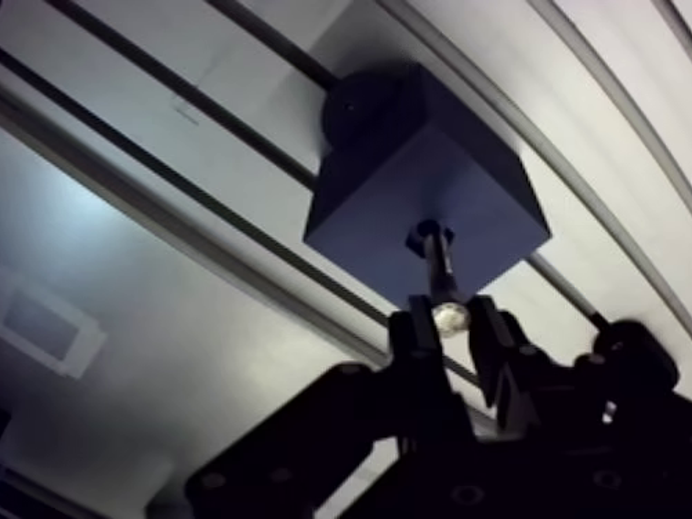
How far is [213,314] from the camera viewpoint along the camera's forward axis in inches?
13.16

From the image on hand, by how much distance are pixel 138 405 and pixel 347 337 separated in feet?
0.647

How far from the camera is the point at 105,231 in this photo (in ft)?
0.972

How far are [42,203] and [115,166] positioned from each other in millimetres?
56

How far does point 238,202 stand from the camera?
0.294 m

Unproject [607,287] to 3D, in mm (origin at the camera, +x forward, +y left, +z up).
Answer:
(316, -170, -18)

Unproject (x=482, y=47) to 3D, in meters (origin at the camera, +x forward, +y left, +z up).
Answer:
(0.230, -0.064, 0.100)

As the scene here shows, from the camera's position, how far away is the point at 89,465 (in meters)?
0.502

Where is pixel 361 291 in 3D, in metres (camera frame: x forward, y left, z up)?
(0.330, -0.009, -0.020)

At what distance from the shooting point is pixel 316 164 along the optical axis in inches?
10.90

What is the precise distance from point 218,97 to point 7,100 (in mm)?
137

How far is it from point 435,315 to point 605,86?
164 mm

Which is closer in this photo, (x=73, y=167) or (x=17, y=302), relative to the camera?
(x=73, y=167)

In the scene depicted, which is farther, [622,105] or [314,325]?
[314,325]

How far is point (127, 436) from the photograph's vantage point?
44.8cm

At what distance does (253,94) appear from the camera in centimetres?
25.3

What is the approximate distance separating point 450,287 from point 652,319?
0.777 feet

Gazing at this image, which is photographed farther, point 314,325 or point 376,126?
point 314,325

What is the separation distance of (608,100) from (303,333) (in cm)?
23.1

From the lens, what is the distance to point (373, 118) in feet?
0.779

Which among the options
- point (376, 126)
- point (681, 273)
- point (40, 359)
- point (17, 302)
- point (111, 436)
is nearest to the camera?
point (376, 126)

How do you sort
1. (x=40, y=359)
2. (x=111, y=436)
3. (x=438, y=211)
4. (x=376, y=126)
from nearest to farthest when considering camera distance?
(x=438, y=211), (x=376, y=126), (x=40, y=359), (x=111, y=436)

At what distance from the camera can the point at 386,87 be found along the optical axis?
0.776 ft
